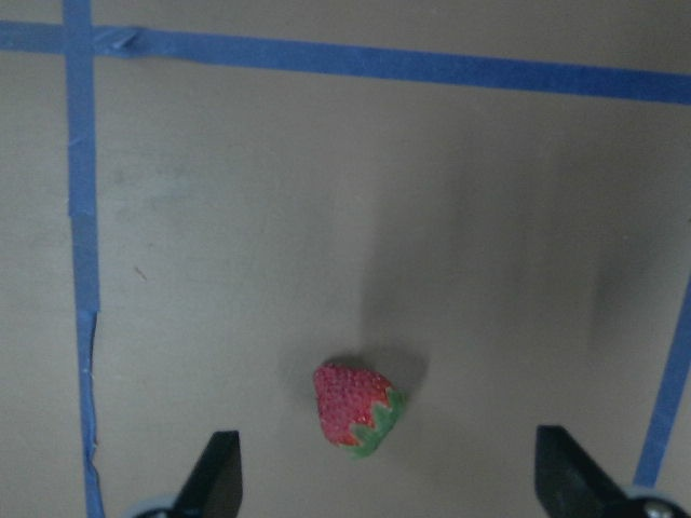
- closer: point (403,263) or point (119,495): Point (403,263).
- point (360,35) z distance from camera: 17 centimeters.
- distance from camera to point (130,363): 21 centimeters.
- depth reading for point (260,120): 18 centimeters.
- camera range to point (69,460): 22 centimeters.
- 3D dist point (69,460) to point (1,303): 7 centimeters.
